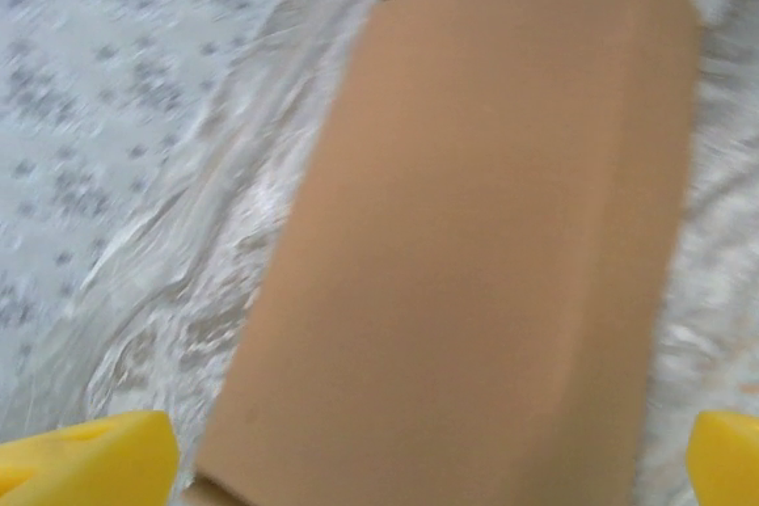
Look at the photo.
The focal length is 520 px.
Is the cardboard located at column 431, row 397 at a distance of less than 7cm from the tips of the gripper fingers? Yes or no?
No

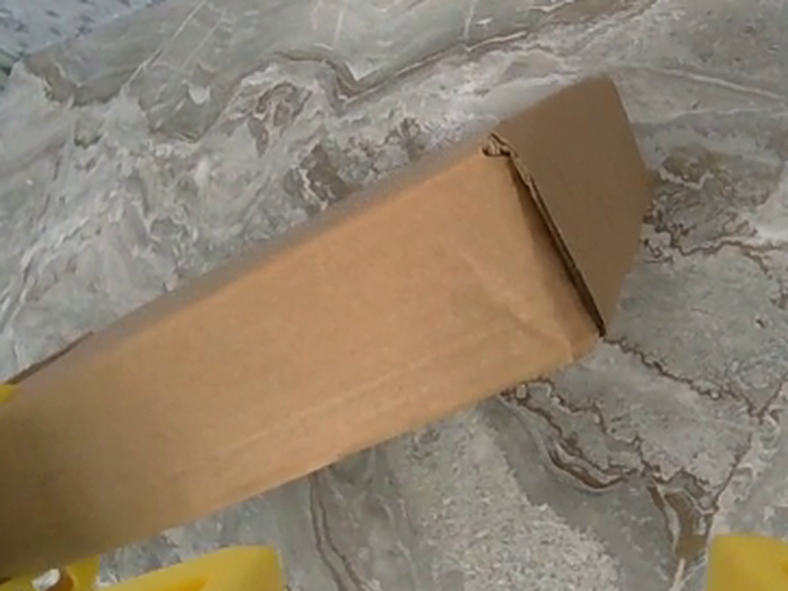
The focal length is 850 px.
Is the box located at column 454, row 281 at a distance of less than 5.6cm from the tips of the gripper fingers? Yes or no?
No

